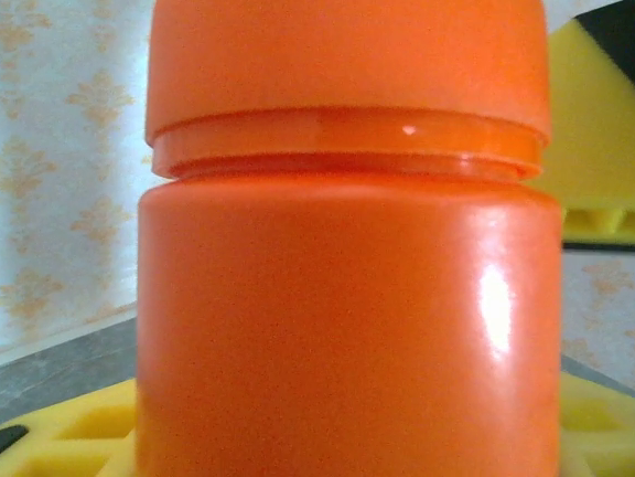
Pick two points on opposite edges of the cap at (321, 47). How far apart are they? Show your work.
Actual size ≈ 5.4 cm
Edge pixels: (150, 57), (545, 36)
Size in the image = √((545 - 150)² + (57 - 36)²) = 396 px
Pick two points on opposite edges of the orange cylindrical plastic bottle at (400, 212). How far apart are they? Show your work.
Actual size ≈ 5.5 cm
Edge pixels: (140, 212), (559, 212)
Size in the image = 559 - 140 = 419 px
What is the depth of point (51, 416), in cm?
6.5
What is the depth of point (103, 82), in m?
0.406
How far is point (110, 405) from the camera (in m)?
0.069
